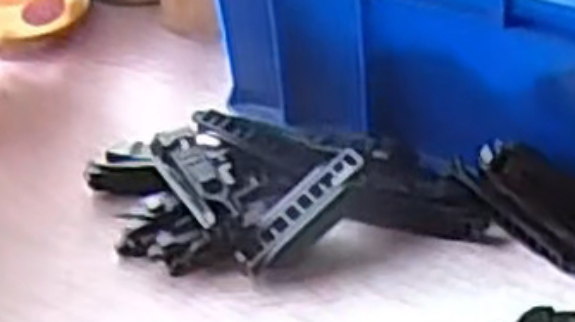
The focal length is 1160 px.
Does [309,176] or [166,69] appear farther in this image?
[166,69]

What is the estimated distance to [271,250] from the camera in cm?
54.8

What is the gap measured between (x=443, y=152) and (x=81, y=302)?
193 mm

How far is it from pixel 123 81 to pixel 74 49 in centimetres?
4.6

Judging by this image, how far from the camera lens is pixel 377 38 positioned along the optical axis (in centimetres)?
55.9

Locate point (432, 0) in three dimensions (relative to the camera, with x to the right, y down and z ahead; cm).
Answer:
(6.7, -7.3, 53.2)

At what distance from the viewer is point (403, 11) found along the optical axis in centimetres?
54.2

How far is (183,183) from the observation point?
0.556m

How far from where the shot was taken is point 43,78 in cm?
69.7

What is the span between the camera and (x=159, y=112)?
66.3 cm

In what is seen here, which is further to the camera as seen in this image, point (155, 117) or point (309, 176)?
point (155, 117)

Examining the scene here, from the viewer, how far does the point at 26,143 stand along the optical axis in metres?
0.638

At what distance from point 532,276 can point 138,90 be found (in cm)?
26.5

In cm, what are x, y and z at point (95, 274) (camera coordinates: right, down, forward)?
(-9.4, 5.6, 56.9)

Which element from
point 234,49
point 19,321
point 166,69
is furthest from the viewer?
point 166,69

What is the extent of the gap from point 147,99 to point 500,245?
0.760ft

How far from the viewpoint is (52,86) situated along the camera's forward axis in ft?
2.270

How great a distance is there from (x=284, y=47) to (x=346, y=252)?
11.3 centimetres

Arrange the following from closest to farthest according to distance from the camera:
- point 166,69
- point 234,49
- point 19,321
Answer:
point 19,321, point 234,49, point 166,69

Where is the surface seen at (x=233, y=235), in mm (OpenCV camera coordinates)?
(-26, 35, 551)

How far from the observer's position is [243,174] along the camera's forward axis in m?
0.588

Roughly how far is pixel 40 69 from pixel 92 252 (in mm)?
167

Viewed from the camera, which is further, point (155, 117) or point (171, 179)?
point (155, 117)
